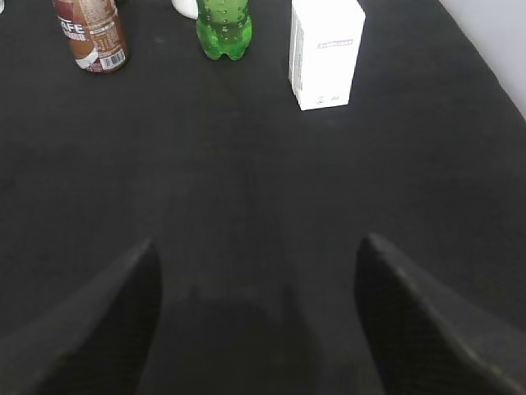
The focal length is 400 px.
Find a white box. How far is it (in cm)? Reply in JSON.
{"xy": [325, 51], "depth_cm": 32.4}
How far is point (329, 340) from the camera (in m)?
0.250
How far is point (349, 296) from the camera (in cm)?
26.6
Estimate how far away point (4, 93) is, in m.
0.390
